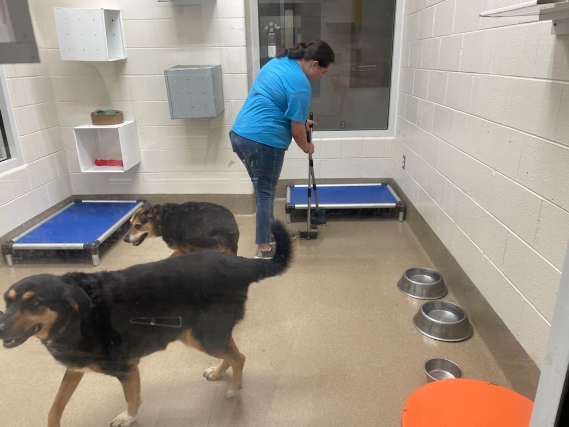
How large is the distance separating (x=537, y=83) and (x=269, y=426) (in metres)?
1.39

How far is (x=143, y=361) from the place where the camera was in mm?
1244

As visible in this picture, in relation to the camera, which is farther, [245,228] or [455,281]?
[455,281]

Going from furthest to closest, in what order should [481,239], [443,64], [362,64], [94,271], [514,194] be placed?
[362,64], [443,64], [481,239], [514,194], [94,271]

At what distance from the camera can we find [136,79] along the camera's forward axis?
146cm

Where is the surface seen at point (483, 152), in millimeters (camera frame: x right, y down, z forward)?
(816, -250, 1607)

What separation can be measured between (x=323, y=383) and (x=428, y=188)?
4.40ft

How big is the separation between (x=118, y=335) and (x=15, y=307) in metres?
0.27

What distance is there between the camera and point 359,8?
8.59 feet

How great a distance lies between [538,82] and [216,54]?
3.79ft

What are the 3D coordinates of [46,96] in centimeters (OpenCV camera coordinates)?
(-78, -38, 128)

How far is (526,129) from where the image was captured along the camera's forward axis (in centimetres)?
130

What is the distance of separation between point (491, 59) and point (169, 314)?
59.4 inches

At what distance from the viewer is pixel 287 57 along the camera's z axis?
1.73m

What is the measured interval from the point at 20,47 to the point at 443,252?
1.95m

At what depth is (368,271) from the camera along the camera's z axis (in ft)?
6.89

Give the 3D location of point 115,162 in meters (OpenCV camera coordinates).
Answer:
(-0.64, -0.20, 1.48)

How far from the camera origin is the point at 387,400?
135 centimetres

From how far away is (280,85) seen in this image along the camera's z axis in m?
1.57

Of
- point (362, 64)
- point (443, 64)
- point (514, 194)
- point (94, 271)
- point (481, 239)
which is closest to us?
point (94, 271)

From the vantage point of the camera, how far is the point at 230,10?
162 centimetres

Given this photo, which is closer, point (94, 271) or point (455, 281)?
point (94, 271)

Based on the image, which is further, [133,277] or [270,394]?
[270,394]
